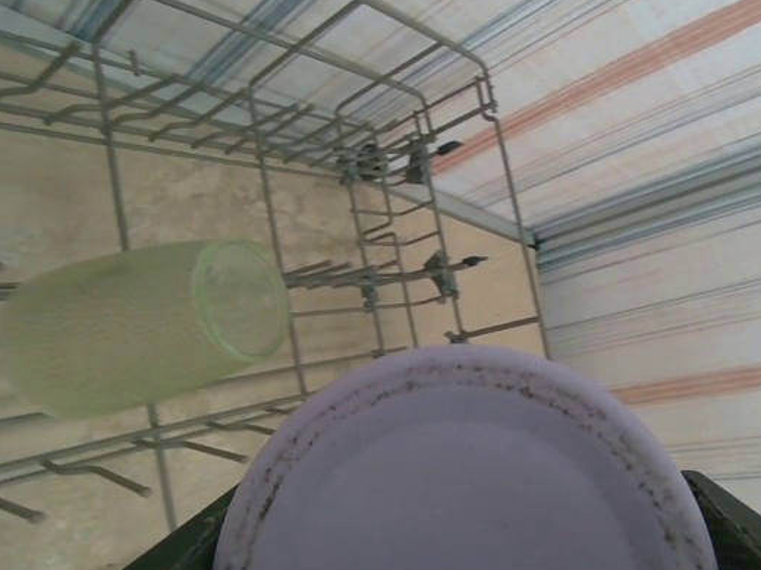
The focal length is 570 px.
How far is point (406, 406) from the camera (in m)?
0.082
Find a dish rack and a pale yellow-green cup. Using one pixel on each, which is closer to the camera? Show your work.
Dish rack: pixel (140, 107), depth ~ 40.0 cm
Pale yellow-green cup: pixel (128, 330), depth ~ 23.9 cm
Comparison: 23.9 < 40.0
Closer: pale yellow-green cup
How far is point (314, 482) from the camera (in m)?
0.079
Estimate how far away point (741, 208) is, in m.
0.738
